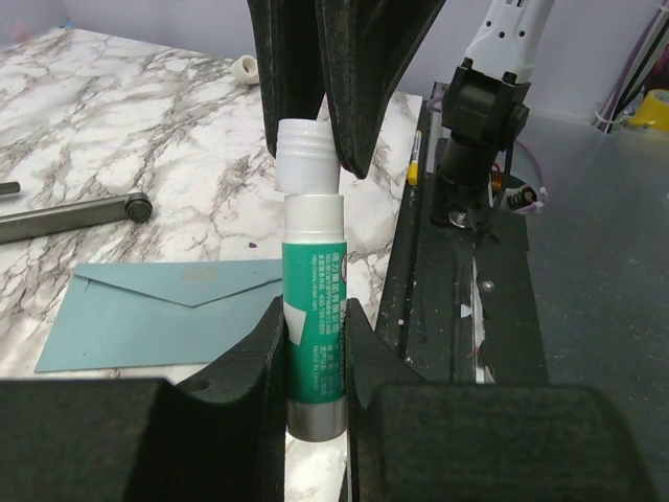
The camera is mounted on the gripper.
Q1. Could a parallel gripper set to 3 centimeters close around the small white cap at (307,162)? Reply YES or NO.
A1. YES

